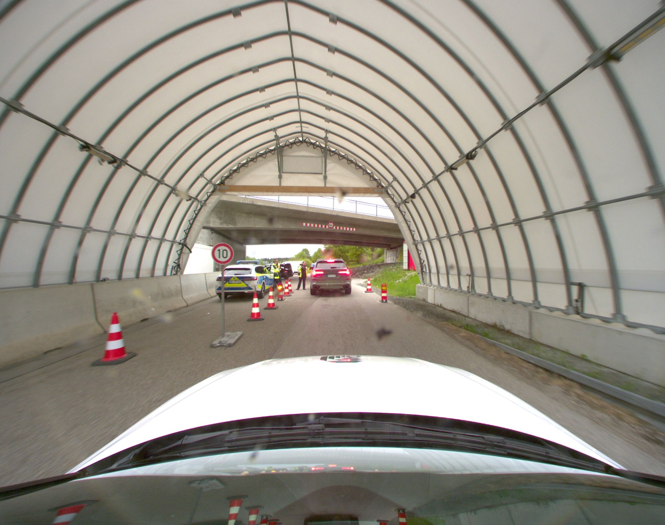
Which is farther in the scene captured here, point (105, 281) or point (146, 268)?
point (146, 268)

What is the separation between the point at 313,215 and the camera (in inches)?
884

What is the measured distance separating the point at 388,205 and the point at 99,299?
9.91 metres

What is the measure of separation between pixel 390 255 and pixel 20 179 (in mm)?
39901

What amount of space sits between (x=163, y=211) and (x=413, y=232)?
31.0ft

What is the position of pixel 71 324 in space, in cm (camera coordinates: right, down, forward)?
(-532, 127, 499)

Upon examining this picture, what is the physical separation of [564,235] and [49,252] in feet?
33.4

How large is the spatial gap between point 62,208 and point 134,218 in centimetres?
205

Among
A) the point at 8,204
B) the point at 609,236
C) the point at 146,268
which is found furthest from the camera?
the point at 146,268

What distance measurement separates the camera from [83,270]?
6.15 meters

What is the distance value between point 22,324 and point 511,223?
30.7 ft

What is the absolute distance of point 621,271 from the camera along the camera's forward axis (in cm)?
379

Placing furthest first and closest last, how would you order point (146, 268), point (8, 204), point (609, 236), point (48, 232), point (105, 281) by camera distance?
point (146, 268) → point (105, 281) → point (48, 232) → point (8, 204) → point (609, 236)

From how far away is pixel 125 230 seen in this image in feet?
23.3

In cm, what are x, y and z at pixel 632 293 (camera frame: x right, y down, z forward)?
(444, 49, 375)

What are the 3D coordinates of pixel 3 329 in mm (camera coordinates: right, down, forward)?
(-5263, 1060, 3922)

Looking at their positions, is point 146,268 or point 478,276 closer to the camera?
point 478,276

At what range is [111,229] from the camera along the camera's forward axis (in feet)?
21.5

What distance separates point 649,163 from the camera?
311 centimetres

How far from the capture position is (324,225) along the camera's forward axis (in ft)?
78.0

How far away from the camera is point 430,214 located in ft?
28.4

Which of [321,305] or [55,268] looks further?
[321,305]

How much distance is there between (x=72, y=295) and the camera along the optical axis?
5.08 m
